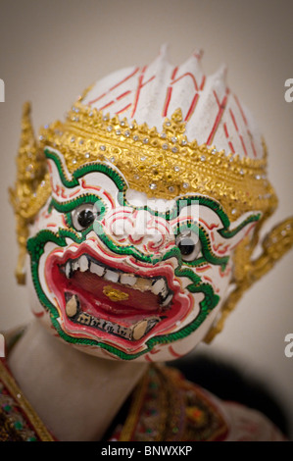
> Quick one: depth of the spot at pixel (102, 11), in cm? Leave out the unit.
94.8
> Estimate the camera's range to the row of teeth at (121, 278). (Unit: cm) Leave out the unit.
75.5
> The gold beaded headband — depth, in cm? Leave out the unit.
76.5
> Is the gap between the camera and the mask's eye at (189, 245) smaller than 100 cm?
yes
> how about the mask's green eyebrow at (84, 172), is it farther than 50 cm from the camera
yes
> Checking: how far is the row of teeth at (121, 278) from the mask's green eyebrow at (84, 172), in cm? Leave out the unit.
11.5
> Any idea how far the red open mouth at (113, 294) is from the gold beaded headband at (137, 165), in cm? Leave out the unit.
13.0
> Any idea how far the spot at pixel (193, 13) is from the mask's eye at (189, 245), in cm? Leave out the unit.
33.0
